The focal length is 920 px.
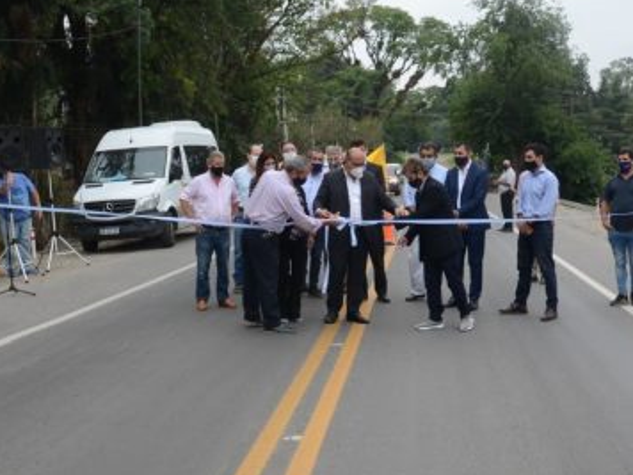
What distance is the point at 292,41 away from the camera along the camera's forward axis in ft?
144

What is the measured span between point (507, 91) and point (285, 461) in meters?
56.0

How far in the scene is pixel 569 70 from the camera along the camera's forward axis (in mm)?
61167

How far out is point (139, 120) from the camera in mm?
29100

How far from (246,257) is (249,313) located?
2.06 feet

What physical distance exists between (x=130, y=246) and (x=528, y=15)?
152 feet

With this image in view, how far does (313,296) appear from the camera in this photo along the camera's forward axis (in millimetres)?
11904

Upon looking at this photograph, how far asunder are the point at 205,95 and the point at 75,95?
5272mm

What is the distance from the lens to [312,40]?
4432cm

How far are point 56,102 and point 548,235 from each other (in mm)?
24461

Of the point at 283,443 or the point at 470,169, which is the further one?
the point at 470,169

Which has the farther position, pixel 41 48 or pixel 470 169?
pixel 41 48

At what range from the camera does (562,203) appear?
38.1m

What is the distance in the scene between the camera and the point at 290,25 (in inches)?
1651

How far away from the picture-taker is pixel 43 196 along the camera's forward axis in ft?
74.0

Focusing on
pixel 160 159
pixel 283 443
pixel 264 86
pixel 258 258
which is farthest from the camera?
pixel 264 86

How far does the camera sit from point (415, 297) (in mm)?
11476

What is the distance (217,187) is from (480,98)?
5047cm

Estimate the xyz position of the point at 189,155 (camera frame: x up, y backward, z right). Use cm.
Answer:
(189, -2133, -293)

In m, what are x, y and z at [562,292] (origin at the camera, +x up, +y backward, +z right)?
(-0.73, -12.06, 3.26)

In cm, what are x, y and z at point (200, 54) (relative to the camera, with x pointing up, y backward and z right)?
(637, -3208, -404)

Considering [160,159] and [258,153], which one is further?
[160,159]

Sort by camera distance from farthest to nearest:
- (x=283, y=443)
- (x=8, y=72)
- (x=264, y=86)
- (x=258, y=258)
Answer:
(x=264, y=86) → (x=8, y=72) → (x=258, y=258) → (x=283, y=443)
